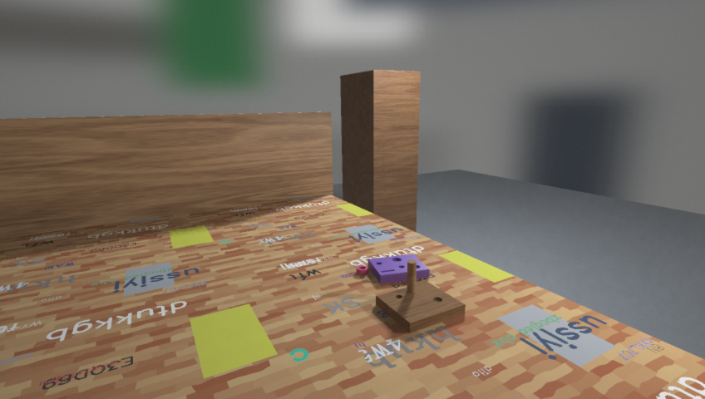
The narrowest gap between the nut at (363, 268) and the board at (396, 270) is 5 millimetres.
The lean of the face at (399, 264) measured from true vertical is 86°.
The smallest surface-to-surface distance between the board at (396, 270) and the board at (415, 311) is 33 millimetres.
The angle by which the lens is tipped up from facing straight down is 76°.
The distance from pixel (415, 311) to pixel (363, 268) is 145 millimetres.
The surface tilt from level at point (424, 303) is 0°.
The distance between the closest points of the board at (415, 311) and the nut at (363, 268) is 79 millimetres.
